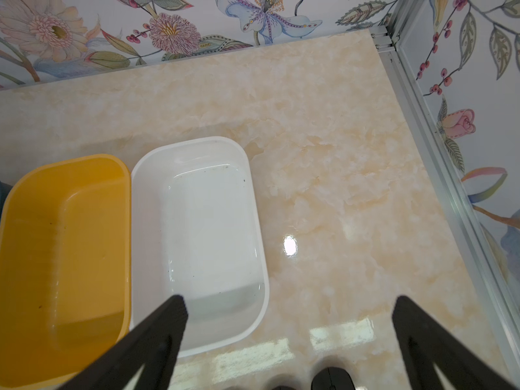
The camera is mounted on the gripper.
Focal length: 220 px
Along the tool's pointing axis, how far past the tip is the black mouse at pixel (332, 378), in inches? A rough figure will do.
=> Approx. 3 in.
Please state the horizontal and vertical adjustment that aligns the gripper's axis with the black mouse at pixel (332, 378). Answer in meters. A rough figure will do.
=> Move 0.05 m right and 0.23 m down.
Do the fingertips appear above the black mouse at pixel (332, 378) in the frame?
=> Yes.
